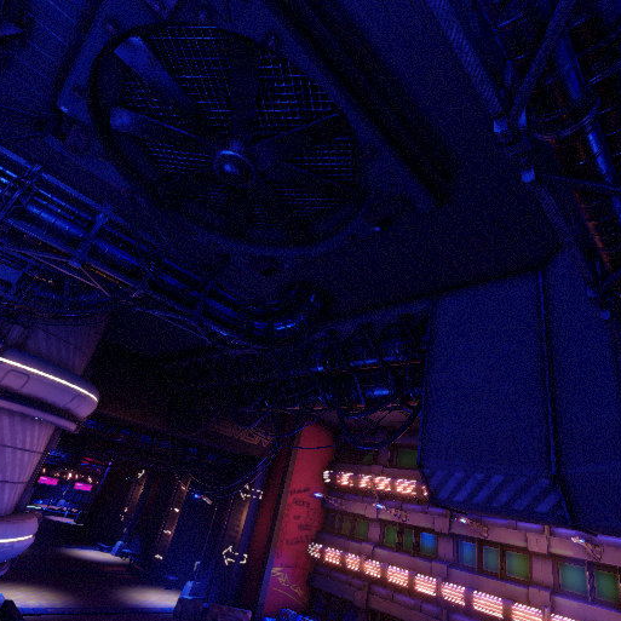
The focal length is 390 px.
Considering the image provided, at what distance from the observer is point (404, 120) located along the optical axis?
5.93 meters

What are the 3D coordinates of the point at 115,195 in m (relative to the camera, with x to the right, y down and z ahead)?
(-4.85, -2.89, 10.02)

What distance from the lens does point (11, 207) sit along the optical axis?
7.01 metres

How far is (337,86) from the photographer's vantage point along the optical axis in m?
4.93

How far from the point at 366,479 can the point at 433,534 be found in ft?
17.3

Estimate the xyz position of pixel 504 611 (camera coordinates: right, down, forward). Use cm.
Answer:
(891, 1379, 1725)

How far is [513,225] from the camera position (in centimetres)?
785

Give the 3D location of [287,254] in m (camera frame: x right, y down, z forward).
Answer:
(-0.48, -1.23, 8.56)

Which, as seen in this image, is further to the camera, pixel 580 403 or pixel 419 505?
pixel 419 505

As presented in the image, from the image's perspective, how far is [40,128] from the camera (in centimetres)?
720

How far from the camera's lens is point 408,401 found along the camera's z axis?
13036 mm

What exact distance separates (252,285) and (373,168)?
742cm

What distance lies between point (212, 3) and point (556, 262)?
7850 mm

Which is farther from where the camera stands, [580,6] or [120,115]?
[120,115]

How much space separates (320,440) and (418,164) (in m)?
26.3

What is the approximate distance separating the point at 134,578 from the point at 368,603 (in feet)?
57.5

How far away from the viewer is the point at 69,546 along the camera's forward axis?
3473 centimetres

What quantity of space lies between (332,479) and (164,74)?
2748cm

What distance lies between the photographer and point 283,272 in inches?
454

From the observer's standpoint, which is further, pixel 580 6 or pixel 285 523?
pixel 285 523

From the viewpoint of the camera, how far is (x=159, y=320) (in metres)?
17.3

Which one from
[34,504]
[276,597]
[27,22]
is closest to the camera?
[27,22]

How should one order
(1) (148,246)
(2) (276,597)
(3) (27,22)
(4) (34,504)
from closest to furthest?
1. (3) (27,22)
2. (1) (148,246)
3. (2) (276,597)
4. (4) (34,504)
